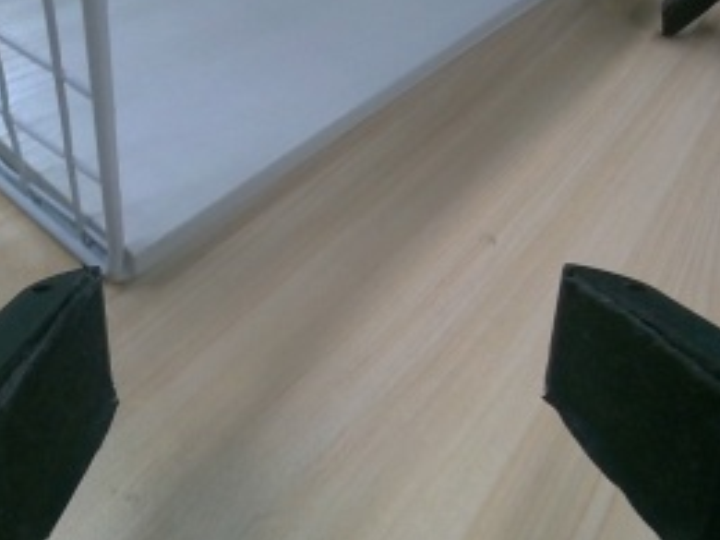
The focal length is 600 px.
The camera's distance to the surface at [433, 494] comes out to 0.161 m.
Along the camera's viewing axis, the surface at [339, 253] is 0.204 m out.
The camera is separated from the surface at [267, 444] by 0.156 m.
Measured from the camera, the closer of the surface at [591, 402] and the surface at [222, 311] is the surface at [591, 402].
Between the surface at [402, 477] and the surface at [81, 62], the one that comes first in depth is the surface at [402, 477].
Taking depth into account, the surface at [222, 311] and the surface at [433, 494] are 0.077 m apart.
